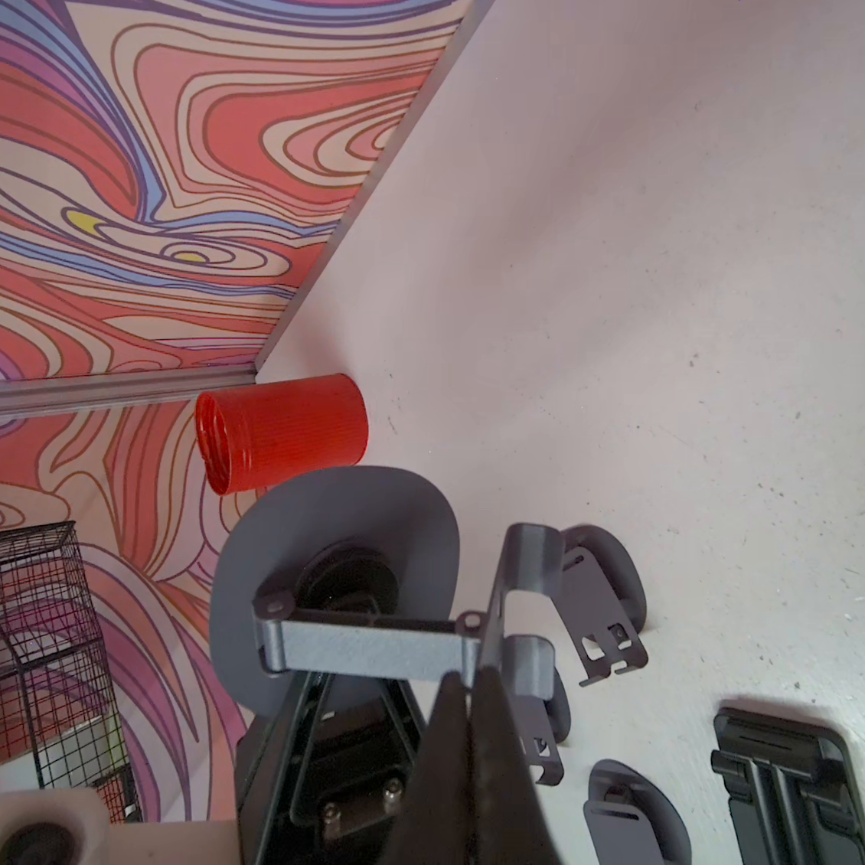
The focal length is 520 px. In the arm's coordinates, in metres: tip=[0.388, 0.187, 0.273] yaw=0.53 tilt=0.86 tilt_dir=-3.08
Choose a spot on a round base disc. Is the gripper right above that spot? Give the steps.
Round base disc: pixel (381, 509)
Going straight down, the gripper lands at: (835, 467)
Error right in the picture ≈ -0.079 m
Error up in the picture ≈ 0.009 m (measured in the arm's xy plane; from this camera angle, the point appears below the landing spot)
Picture right, in the arm's axes = (cos(yaw), sin(yaw)) = (cos(0.53), sin(0.53)) = (0.863, 0.506)
Picture up, in the arm's axes = (-sin(yaw), cos(yaw)) = (-0.506, 0.863)
Move = error right · picture right + error up · picture up = -0.079 · (0.863, 0.506) + 0.009 · (-0.506, 0.863) = (-0.073, -0.032) m
Goal = tip + move = (0.388, 0.187) + (-0.073, -0.032) = (0.315, 0.155) m
Length of the move = √((-0.073)² + (-0.032)²) = 0.080 m
Lined up (within 0.02 m)? 0.080 ≥ 0.02, so no
